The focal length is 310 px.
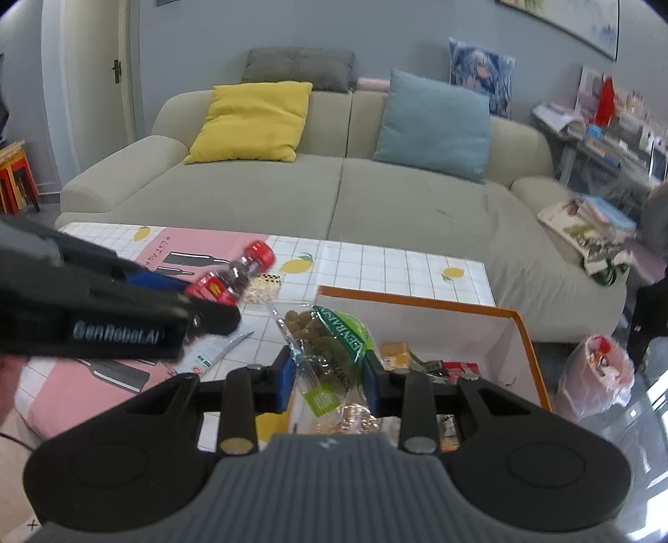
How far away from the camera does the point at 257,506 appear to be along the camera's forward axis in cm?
3.9

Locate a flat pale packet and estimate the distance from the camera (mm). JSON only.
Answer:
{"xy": [217, 351], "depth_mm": 446}

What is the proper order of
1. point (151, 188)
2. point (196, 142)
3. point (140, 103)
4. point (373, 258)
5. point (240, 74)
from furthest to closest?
point (140, 103) > point (240, 74) > point (196, 142) > point (151, 188) > point (373, 258)

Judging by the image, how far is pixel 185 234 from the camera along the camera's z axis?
707mm

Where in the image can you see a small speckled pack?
(261, 288)

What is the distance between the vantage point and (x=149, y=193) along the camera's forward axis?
2.941 feet

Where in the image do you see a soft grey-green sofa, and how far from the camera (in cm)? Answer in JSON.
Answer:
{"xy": [376, 200], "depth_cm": 86.7}

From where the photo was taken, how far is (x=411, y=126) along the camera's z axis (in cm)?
105.4

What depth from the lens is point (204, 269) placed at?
0.60 m

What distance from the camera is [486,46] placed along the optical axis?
1003mm

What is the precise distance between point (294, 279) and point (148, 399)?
20.71 inches

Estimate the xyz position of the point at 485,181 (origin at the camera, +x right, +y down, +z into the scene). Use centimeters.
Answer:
(60.9, -39.3, 107.9)

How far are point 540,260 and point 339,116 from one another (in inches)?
37.26

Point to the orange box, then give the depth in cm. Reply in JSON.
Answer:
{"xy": [507, 348], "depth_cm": 40.2}

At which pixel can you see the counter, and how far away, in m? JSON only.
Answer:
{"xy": [401, 267], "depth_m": 0.646}

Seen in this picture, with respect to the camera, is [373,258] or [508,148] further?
[508,148]

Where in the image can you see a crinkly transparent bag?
[330,355]

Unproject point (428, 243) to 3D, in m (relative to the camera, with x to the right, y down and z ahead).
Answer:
(0.237, -0.093, 0.727)

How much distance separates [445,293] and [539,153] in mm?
1083

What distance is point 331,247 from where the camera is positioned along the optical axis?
2.260ft

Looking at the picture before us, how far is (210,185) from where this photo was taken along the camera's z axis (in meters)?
0.91

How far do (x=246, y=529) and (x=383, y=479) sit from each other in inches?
0.97

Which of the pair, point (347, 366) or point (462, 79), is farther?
point (462, 79)
